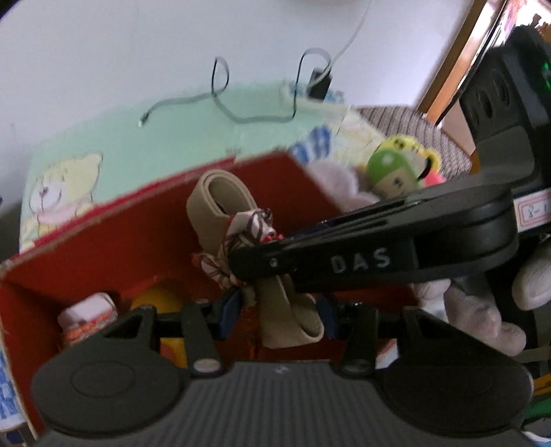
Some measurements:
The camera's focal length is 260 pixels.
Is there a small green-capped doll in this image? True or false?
True
